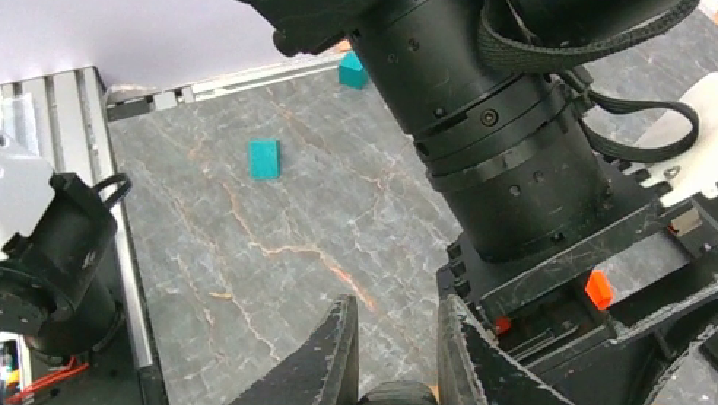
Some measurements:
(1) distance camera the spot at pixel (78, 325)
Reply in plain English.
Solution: About 17.4 inches from the camera.
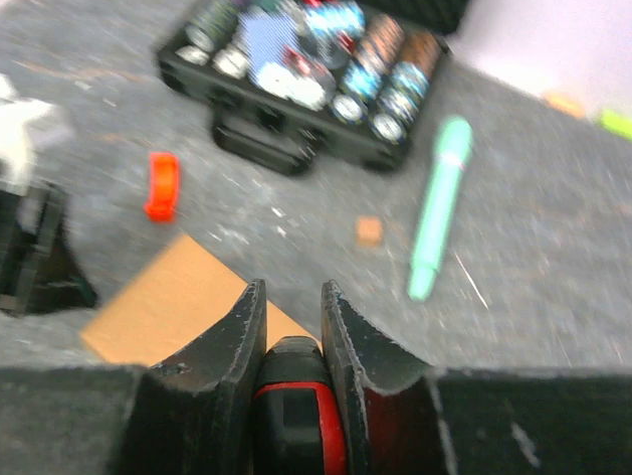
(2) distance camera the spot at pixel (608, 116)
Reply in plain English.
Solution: About 24.2 inches from the camera.
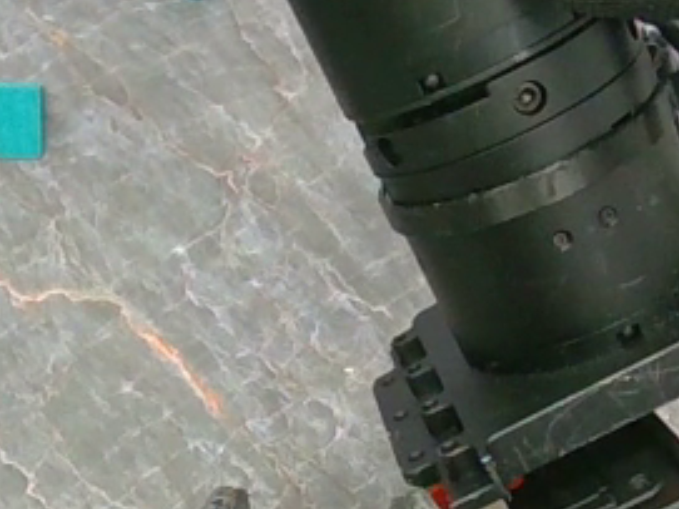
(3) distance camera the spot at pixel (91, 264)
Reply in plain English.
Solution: About 19.9 inches from the camera.
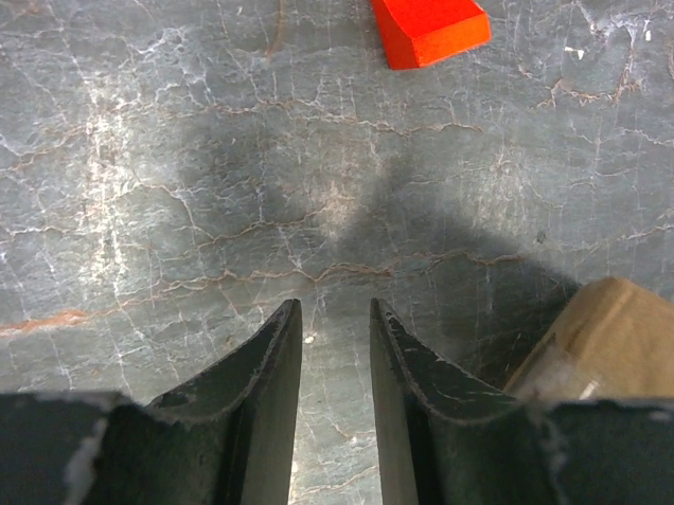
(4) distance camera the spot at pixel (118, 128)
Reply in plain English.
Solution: About 5.6 inches from the camera.
